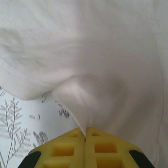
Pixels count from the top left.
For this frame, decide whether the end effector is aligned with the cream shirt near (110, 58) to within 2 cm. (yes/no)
no

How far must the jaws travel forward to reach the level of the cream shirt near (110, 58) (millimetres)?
66

